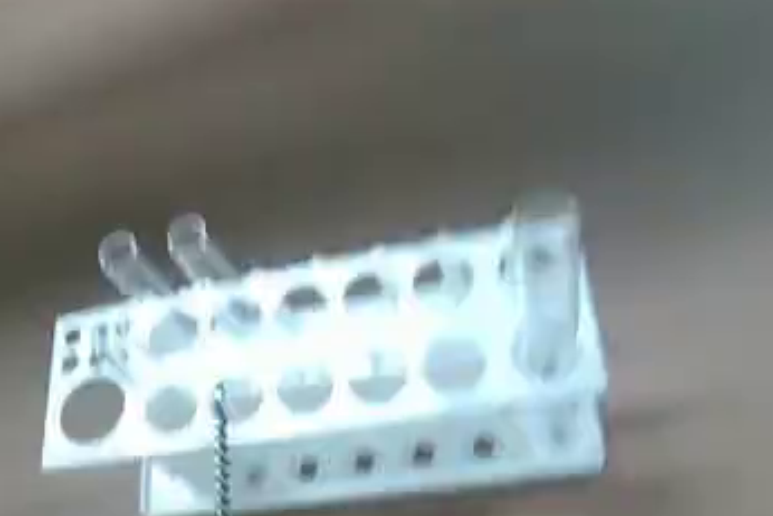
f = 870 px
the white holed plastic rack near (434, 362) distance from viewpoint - 12.7in.
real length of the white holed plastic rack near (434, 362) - 8.7in.
